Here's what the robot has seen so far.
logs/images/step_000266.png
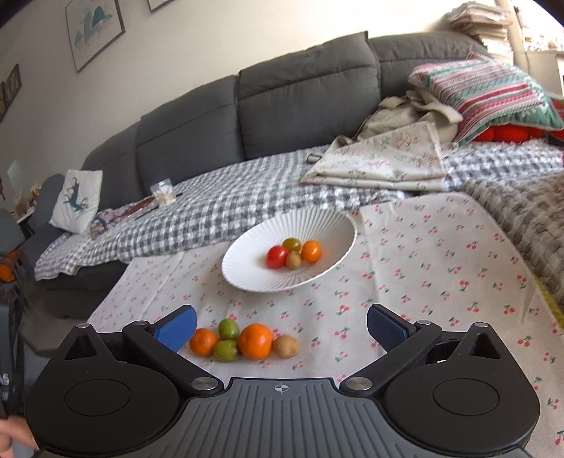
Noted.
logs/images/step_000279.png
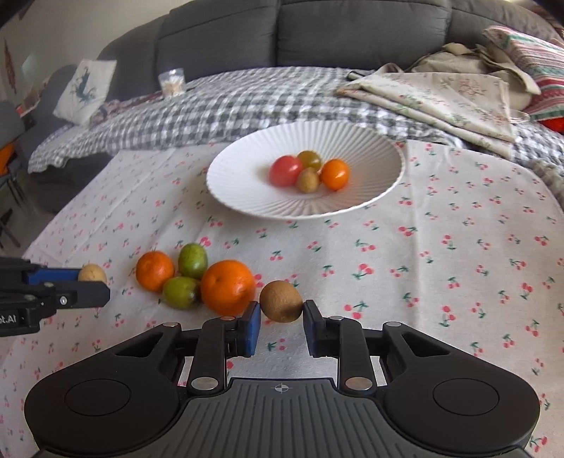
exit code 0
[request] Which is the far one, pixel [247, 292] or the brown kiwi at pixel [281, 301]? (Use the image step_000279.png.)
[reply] Pixel [247, 292]
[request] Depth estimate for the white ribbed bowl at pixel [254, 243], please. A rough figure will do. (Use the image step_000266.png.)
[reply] ~18 in
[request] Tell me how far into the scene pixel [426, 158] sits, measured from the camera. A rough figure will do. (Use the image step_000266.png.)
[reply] ~19 in
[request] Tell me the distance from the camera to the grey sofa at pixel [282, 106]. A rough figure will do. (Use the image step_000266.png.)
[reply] ~36 in
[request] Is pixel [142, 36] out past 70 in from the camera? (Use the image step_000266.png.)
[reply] No
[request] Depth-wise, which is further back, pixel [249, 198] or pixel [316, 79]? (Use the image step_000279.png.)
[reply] Pixel [316, 79]
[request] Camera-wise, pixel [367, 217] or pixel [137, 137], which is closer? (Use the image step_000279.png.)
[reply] Pixel [367, 217]
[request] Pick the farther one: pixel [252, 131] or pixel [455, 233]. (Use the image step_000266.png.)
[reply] Pixel [252, 131]
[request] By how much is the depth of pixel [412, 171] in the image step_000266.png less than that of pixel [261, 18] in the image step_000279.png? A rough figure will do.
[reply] 9 in
